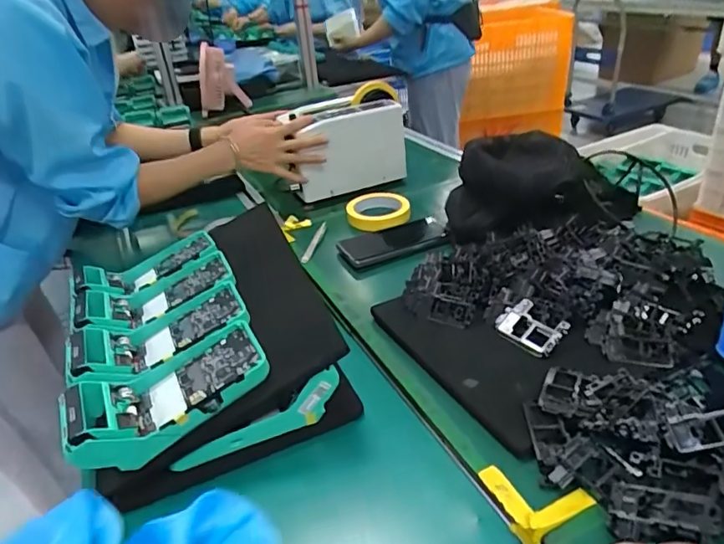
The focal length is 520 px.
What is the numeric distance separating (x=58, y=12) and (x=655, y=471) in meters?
0.78

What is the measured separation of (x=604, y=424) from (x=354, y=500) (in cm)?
22.3

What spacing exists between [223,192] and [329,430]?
2.278 ft

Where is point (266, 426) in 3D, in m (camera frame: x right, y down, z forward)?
(-0.089, 0.143, 0.486)

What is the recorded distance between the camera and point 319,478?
469 millimetres

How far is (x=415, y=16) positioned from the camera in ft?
5.79

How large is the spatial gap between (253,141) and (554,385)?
25.77 inches

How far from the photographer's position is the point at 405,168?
1.06 metres

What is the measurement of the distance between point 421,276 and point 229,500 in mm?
369

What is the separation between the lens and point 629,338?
0.53 meters

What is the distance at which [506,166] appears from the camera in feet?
2.51

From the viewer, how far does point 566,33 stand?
2462 millimetres

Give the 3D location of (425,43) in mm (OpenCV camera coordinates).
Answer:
(232, -838, 1926)

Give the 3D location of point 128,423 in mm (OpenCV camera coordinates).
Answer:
(-196, 127, 439)

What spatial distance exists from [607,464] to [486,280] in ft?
0.81

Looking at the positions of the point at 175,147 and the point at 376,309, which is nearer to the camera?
the point at 376,309

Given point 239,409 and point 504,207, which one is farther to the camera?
point 504,207

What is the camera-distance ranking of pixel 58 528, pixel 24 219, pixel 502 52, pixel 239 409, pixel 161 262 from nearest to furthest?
1. pixel 58 528
2. pixel 239 409
3. pixel 161 262
4. pixel 24 219
5. pixel 502 52

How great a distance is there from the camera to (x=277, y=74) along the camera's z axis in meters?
1.80

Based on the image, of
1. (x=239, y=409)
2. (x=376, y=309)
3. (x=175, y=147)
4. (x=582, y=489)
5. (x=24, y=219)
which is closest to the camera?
(x=582, y=489)

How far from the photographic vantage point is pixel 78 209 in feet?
2.50

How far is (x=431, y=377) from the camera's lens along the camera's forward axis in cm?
52.2

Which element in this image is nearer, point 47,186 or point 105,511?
point 105,511
